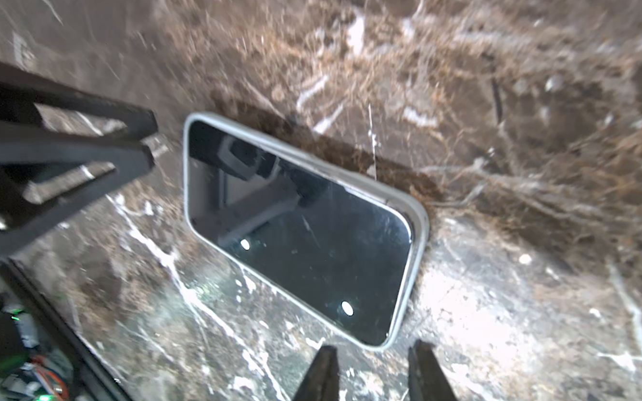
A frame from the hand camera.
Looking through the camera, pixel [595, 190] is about 0.099 meters away.
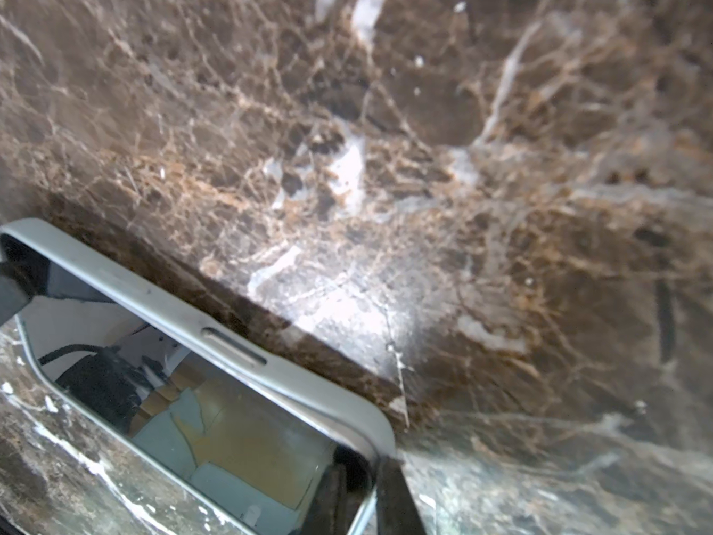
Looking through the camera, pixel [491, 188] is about 0.070 meters away.
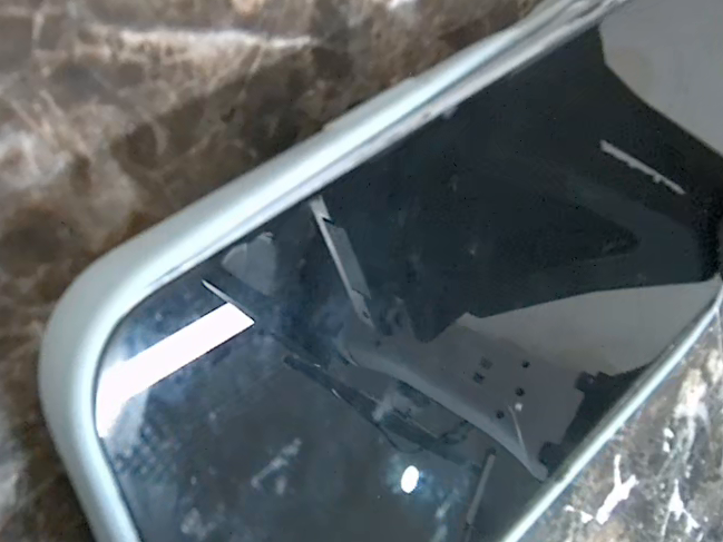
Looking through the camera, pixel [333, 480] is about 0.104 meters away.
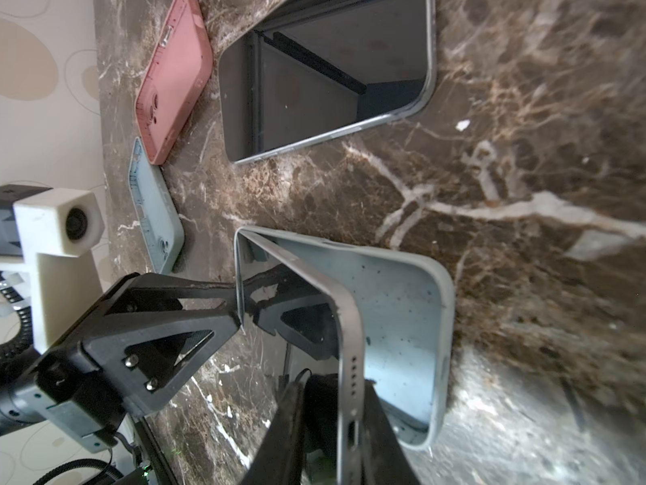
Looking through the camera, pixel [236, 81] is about 0.180 meters away.
